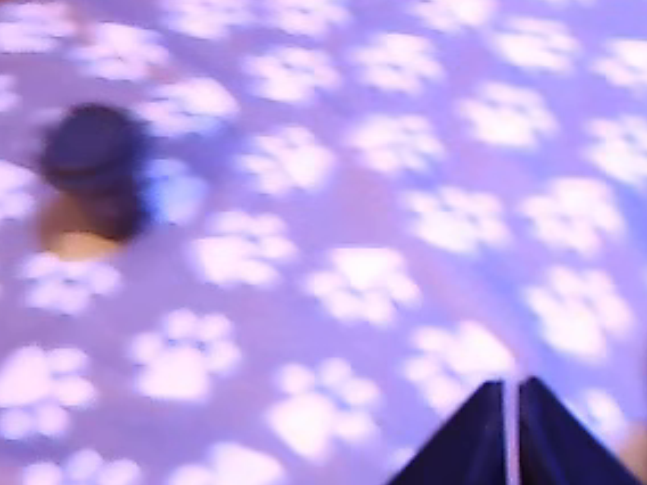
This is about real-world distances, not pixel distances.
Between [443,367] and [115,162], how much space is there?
12.7 cm

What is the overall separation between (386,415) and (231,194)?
11.3 centimetres

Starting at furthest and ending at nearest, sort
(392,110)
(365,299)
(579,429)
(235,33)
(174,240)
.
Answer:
(235,33), (392,110), (174,240), (365,299), (579,429)

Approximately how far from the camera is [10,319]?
0.372 metres

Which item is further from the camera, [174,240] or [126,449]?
[174,240]

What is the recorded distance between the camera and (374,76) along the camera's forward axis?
0.427 meters

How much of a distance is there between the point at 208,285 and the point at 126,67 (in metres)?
0.127

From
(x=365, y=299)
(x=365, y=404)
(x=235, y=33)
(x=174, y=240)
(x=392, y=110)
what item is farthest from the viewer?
(x=235, y=33)

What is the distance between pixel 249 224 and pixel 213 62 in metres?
0.094

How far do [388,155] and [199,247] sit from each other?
3.12 inches

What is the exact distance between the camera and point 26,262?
0.387 m

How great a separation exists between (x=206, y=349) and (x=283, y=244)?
1.91 inches

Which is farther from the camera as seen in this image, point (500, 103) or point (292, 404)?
point (500, 103)

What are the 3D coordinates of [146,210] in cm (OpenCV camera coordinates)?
(-6.4, -1.2, 39.0)

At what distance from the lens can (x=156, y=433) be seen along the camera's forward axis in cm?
33.5

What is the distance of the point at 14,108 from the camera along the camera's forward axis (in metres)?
0.441

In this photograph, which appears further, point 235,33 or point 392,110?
point 235,33

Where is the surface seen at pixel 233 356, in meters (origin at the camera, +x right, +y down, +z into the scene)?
(-0.029, 0.037, 0.349)

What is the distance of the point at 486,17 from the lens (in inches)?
17.43

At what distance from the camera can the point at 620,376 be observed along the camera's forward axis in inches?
12.72

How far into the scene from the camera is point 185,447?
330mm

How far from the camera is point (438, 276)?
0.358 metres

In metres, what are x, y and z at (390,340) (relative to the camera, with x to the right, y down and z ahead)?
(0.022, 0.033, 0.344)
